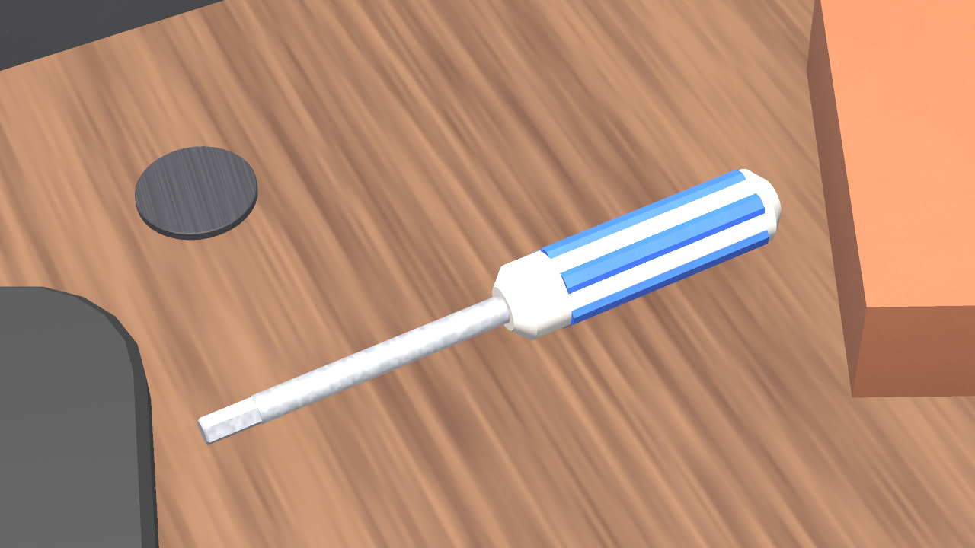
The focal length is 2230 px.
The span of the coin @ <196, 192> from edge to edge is 0.9 in.
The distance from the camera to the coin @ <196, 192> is 16.7 in.
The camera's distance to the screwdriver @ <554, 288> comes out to 15.4 in.
